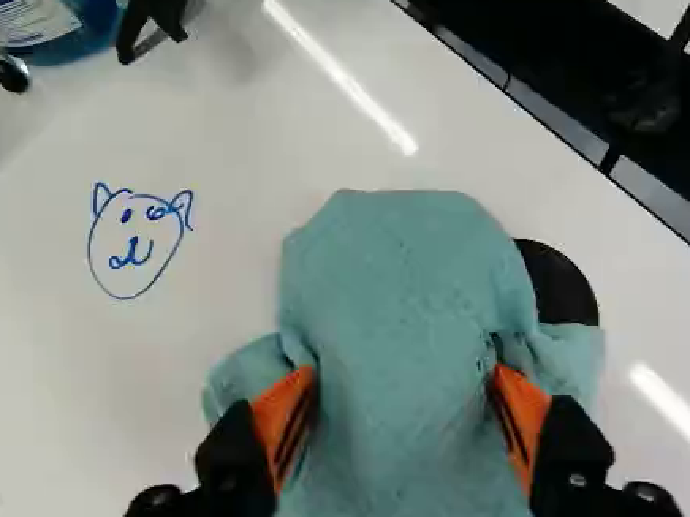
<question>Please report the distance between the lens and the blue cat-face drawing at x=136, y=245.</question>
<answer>The blue cat-face drawing at x=136, y=245 lies at roughly 28.2 centimetres from the camera.</answer>
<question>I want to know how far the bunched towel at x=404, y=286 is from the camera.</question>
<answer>The camera sees the bunched towel at x=404, y=286 at a depth of 18.1 centimetres.</answer>
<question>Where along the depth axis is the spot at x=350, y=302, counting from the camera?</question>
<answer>Looking through the camera, the spot at x=350, y=302 is about 18.6 centimetres away.</answer>
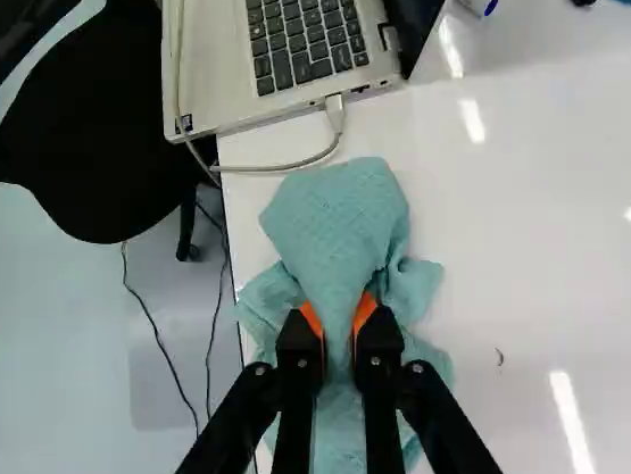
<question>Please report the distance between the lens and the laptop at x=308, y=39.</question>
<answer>The laptop at x=308, y=39 lies at roughly 25.9 centimetres from the camera.</answer>
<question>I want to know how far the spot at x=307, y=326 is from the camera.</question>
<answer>The camera sees the spot at x=307, y=326 at a depth of 12.9 centimetres.</answer>
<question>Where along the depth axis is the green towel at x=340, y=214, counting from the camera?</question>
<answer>Looking through the camera, the green towel at x=340, y=214 is about 16.0 centimetres away.</answer>
